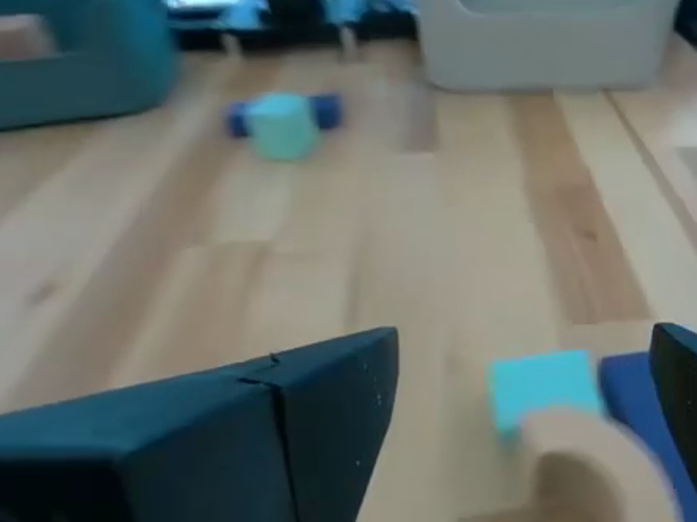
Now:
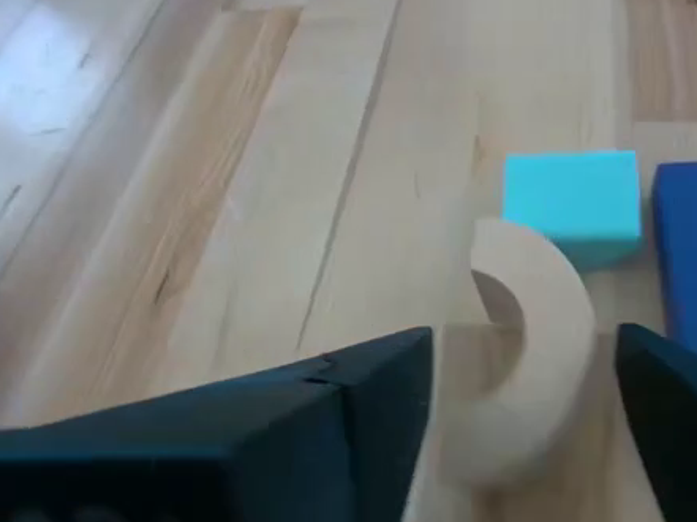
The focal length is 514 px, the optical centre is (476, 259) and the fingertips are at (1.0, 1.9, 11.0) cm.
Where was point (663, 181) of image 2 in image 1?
[608, 370]
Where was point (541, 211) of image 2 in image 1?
[528, 401]
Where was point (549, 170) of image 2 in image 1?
[524, 370]
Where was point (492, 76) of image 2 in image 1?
[453, 298]
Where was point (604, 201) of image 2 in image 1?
[572, 391]
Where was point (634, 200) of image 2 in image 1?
[592, 387]
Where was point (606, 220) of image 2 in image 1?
[577, 406]
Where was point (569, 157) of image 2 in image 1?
[537, 359]
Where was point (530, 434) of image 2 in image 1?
out of view
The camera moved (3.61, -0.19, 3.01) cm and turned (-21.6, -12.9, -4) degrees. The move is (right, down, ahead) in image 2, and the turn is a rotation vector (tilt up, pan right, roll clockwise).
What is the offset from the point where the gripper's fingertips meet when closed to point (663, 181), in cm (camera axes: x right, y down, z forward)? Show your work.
Match in image 1: (608, 370)
Lens distortion: small
With the camera's turn undone = (608, 370) rotated by (21.6, 12.9, 4) degrees = (738, 188)
Parallax in x = 738 − 663 = 75 px
Pixels from centre = 738 − 476 = 262 px
Depth = (focal length × move right − pixels from centre × move ahead) ÷ parallax = (514 × 3.61 − 262 × 3.01) ÷ 75 = (1855.54 − 788.62) ÷ 75 = 1066.92 ÷ 75 = 14.2 cm
Right of the camera = (x − centre x) × depth ÷ focal length = (663 − 476) × 14.2 ÷ 514 = 5.2 cm
Down from the camera = (y − centre y) × depth ÷ focal length = (181 − 259) × 14.2 ÷ 514 = -2.2 cm
Offset = (right, down, depth) − fingertips = (5.2, -2.2, 14.2) − (1.0, 1.9, 11.0) = (4.2, -4.1, 3.2) cm
Between the fingers? no
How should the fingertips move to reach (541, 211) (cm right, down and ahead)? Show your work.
Match in image 1: (528, 401)
Lens distortion: small
With the camera's turn undone = (528, 401) rotated by (21.6, 12.9, 4) degrees = (644, 212)
Parallax in x = 644 − 541 = 103 px
Pixels from centre = 644 − 476 = 168 px
Depth = (focal length × move right − pixels from centre × move ahead) ÷ parallax = (514 × 3.61 − 168 × 3.01) ÷ 103 = (1855.54 − 505.68) ÷ 103 = 1349.86 ÷ 103 = 13.1 cm
Right of the camera = (x − centre x) × depth ÷ focal length = (541 − 476) × 13.1 ÷ 514 = 1.7 cm
Down from the camera = (y − centre y) × depth ÷ focal length = (211 − 259) × 13.1 ÷ 514 = -1.2 cm
Offset = (right, down, depth) − fingertips = (1.7, -1.2, 13.1) − (1.0, 1.9, 11.0) = (0.7, -3.1, 2.1) cm
Between the fingers? no
